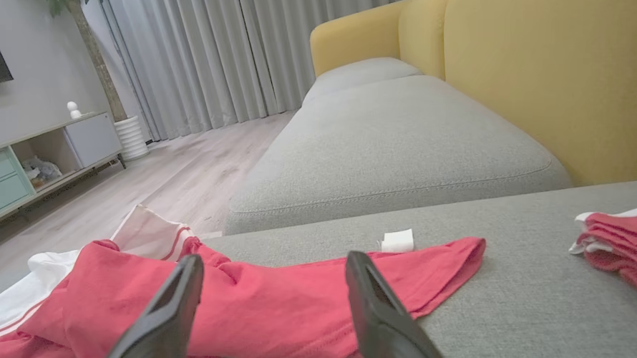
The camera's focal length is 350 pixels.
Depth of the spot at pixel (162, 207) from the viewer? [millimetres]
1740 mm or so.

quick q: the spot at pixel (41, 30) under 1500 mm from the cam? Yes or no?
no

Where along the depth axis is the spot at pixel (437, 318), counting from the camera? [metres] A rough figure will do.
About 0.23 m.

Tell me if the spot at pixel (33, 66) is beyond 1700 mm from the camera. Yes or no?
yes

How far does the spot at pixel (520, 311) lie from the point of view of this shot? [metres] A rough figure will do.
Somewhere near 0.22 m.

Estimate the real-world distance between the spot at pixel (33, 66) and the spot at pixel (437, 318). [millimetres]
approx 3349 mm

